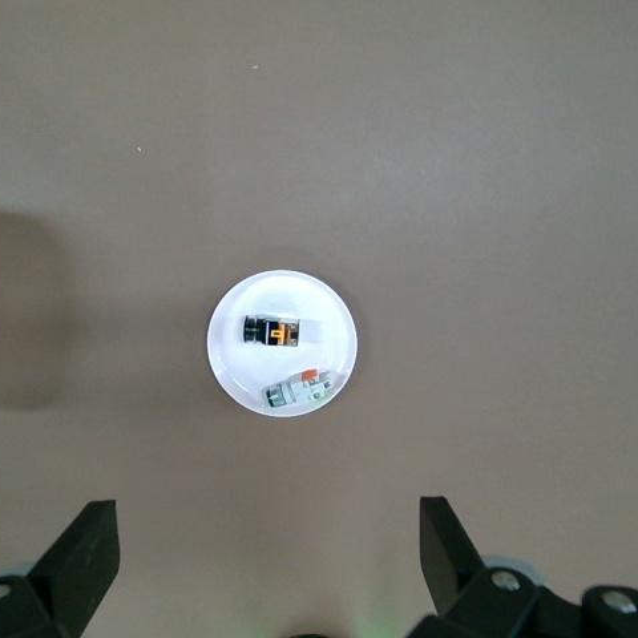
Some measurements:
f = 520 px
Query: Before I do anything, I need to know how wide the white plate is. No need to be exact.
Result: 185 millimetres
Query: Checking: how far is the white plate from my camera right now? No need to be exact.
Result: 657 millimetres
